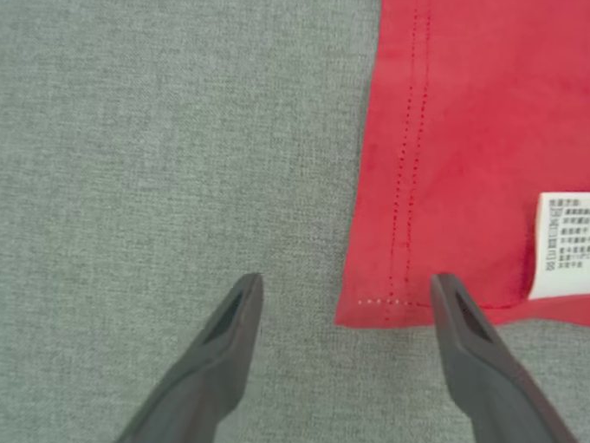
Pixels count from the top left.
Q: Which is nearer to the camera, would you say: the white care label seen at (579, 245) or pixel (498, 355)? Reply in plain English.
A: It's pixel (498, 355).
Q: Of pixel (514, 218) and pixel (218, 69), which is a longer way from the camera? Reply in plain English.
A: Pixel (218, 69) is farther.
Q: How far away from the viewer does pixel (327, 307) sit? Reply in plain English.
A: It's roughly 13.2 centimeters from the lens.
